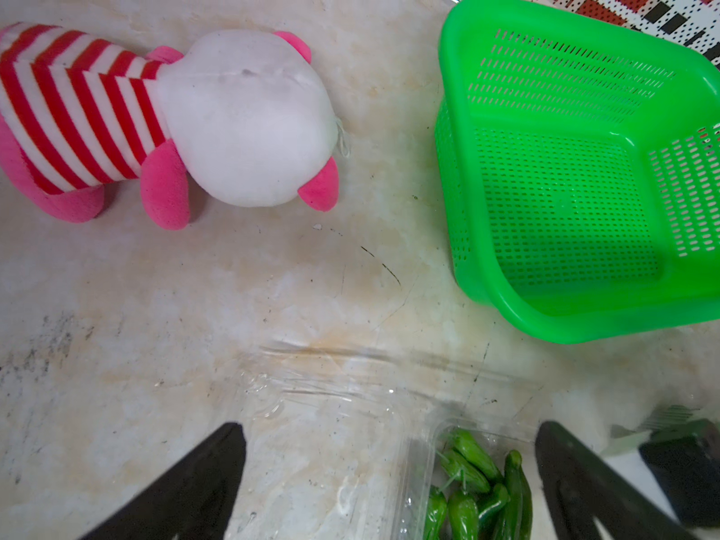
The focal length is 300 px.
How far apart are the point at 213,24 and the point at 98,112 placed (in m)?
0.168

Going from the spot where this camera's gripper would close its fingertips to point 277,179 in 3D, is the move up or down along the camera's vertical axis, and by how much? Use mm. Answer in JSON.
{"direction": "up", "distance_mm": 106}

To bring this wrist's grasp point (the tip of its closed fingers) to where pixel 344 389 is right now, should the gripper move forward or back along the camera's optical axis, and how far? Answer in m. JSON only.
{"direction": "forward", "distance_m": 0.149}

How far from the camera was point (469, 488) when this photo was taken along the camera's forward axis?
0.737 feet

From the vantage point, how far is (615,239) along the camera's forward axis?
0.338 m

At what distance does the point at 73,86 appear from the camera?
17.5 cm

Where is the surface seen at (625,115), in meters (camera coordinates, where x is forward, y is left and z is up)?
(0.352, -0.337, 0.184)

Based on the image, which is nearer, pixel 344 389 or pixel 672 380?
pixel 344 389

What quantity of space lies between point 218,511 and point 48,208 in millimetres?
214

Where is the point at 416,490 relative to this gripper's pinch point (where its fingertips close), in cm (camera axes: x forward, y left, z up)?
(14.4, -3.7, -11.5)

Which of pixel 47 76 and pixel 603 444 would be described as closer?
pixel 47 76

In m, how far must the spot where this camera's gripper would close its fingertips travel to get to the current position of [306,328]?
0.161

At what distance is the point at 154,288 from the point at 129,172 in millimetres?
75

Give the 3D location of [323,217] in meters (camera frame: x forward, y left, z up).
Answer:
(0.270, 0.031, 0.043)

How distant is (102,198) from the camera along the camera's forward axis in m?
0.226

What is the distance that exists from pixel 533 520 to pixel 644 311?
0.631 feet

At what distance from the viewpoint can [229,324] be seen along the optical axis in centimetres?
23.7

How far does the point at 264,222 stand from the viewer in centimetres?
25.9

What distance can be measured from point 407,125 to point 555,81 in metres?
0.164

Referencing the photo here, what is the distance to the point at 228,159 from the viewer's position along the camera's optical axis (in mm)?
196

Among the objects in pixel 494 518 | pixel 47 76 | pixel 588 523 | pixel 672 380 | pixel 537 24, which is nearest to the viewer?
pixel 588 523

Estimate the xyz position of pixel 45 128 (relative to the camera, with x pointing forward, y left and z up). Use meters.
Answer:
(0.175, 0.164, 0.069)

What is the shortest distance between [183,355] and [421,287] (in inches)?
7.54

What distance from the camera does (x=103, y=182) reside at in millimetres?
207

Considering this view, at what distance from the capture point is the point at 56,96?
6.79 inches

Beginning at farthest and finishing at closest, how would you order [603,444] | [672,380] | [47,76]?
[672,380] > [603,444] > [47,76]

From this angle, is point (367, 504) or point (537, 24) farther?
point (537, 24)
